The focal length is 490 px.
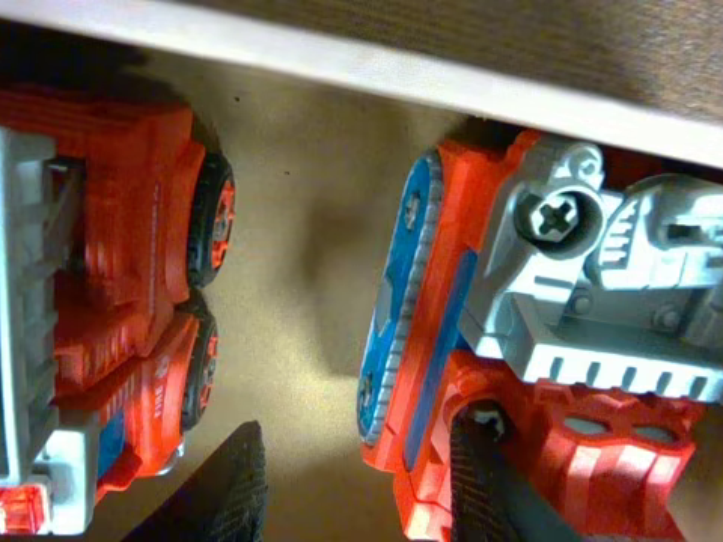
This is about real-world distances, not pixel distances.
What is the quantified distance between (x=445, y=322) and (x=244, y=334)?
6.6 centimetres

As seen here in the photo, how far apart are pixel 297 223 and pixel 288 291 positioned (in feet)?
0.07

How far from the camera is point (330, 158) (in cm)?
13.0

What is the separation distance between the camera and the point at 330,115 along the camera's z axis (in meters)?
0.13

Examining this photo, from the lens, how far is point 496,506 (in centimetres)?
6.5

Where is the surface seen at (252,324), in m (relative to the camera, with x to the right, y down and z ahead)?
(-0.033, 0.016, 0.145)

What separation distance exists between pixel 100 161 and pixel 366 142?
0.216 ft

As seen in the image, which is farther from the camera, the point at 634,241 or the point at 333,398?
the point at 333,398

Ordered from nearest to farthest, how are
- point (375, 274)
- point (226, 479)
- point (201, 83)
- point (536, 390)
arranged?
point (226, 479) → point (536, 390) → point (201, 83) → point (375, 274)

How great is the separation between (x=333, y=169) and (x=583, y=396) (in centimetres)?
8.0

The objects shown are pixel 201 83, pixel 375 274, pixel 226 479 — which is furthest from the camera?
pixel 375 274

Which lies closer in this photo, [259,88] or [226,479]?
[226,479]

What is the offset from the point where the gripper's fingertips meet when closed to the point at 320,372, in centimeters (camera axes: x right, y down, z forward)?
(-0.9, -0.3, 5.9)

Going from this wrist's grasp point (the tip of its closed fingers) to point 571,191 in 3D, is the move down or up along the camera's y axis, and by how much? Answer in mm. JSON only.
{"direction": "up", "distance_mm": 49}

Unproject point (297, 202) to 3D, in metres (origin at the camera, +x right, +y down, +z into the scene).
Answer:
(-0.018, -0.019, 0.133)

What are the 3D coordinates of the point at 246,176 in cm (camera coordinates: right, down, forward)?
(-3.1, -2.5, 13.0)

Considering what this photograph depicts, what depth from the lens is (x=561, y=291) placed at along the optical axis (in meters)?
0.09

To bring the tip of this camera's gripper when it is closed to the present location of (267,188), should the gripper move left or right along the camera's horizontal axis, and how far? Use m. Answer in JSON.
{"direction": "left", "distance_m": 0.022}

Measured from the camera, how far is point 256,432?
0.09 m

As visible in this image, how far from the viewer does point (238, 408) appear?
15.5 cm

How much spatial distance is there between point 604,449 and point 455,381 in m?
0.03

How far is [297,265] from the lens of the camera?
0.14 metres

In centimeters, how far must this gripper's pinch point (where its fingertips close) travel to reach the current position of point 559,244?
5.6

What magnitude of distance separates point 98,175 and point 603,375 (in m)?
0.10

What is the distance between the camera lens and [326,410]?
6.24 inches

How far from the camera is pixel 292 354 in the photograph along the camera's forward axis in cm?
15.0

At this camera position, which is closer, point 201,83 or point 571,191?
point 571,191
